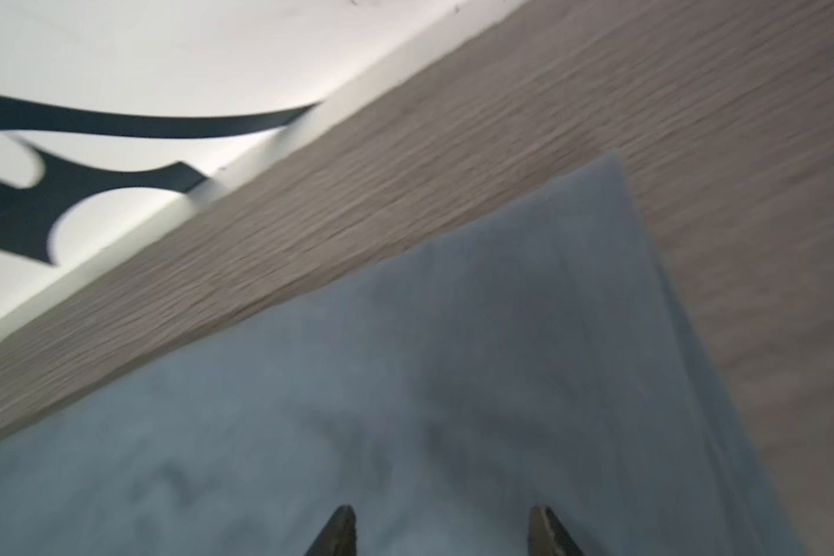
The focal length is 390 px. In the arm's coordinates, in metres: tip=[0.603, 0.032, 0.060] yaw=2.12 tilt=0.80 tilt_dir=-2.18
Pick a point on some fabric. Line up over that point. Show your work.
Fabric: at (495, 376)
Going straight down, the gripper lands at: (480, 497)
Gap right in the picture ≈ 0.006 m
Gap up in the picture ≈ 0.035 m
Picture right, in the arm's axes = (cos(yaw), sin(yaw)) = (cos(2.12), sin(2.12)) = (-0.522, 0.853)
Picture up, in the arm's axes = (-sin(yaw), cos(yaw)) = (-0.853, -0.522)
Move = gap right · picture right + gap up · picture up = 0.006 · (-0.522, 0.853) + 0.035 · (-0.853, -0.522) = (-0.033, -0.013) m
Target = tip + move = (0.603, 0.032) + (-0.033, -0.013) = (0.570, 0.019) m
Length of the move = √((-0.033)² + (-0.013)²) = 0.035 m
Already lined up (within 0.02 m)? 0.035 ≥ 0.02, so no
